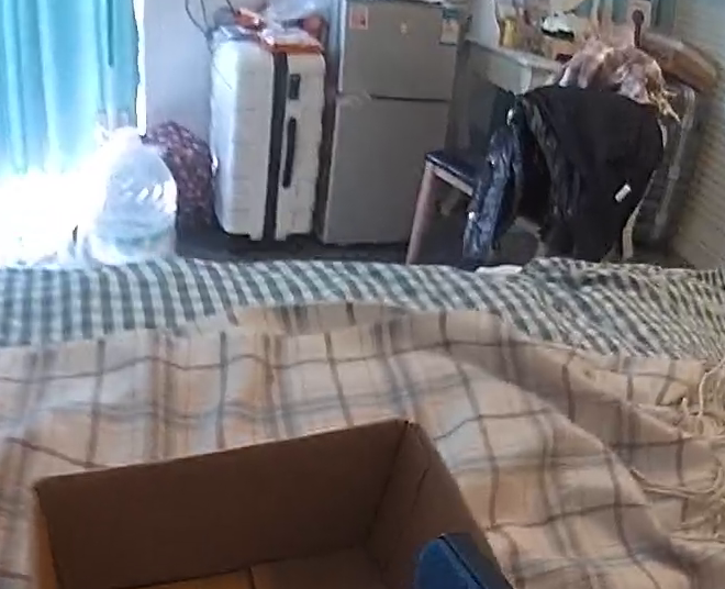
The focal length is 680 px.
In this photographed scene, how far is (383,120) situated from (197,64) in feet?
2.150

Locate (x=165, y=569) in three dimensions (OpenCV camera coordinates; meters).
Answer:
(-0.111, 0.165, 0.368)

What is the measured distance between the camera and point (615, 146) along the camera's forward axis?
1.415 metres

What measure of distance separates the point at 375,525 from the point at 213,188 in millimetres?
1799

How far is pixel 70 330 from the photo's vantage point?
1.745ft

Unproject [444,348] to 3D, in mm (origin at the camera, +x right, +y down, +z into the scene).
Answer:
(71, 45, 576)

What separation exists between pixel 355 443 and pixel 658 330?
46.4cm

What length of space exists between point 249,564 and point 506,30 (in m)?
2.181

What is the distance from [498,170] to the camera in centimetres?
150.0

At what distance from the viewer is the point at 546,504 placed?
0.471 m

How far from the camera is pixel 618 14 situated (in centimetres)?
249.3

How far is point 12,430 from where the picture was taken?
16.11 inches

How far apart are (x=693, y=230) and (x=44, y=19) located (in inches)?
102.46

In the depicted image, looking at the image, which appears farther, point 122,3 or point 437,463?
point 122,3

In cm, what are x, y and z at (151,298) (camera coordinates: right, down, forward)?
(-19.0, 0.3, 58.9)

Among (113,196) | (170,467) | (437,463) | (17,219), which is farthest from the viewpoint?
(17,219)

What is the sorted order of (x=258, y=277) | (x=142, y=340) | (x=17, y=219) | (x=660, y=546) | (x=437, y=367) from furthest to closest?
(x=17, y=219) → (x=258, y=277) → (x=437, y=367) → (x=142, y=340) → (x=660, y=546)

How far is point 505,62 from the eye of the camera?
2158mm

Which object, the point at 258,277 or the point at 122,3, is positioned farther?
the point at 122,3

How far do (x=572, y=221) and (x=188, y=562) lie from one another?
4.224 ft

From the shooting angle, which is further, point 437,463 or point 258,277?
point 258,277

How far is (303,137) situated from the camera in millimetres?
1947

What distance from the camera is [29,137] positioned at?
2099mm
